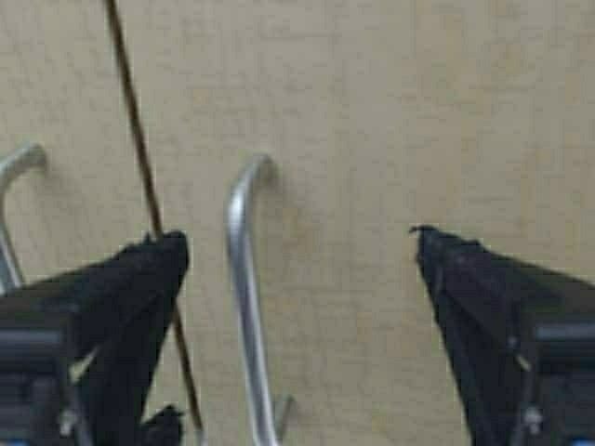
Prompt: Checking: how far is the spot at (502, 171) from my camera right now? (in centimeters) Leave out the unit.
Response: 16.0

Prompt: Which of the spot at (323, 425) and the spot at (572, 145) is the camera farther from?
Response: spot at (323, 425)

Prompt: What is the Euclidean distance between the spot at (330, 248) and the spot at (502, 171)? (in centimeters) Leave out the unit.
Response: 5.5

